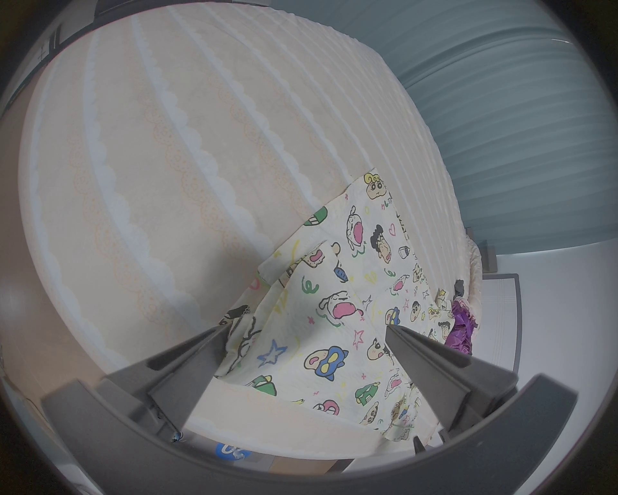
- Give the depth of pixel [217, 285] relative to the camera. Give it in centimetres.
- Around 11.6 centimetres
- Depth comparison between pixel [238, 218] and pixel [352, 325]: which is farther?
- Pixel [352, 325]
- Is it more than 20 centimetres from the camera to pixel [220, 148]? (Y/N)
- N
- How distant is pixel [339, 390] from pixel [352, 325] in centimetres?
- Around 8.4 centimetres
